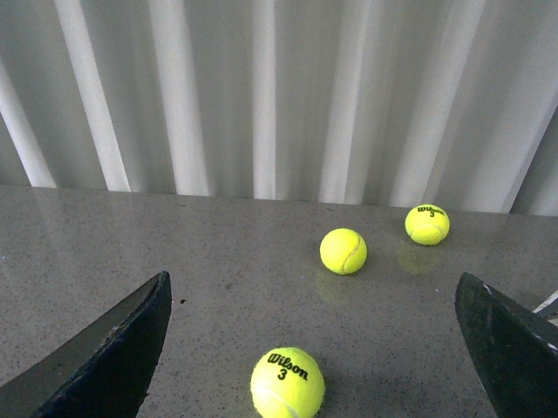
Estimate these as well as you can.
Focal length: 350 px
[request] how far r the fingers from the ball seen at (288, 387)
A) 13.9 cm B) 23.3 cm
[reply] B
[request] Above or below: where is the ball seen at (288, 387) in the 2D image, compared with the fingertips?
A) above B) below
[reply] B
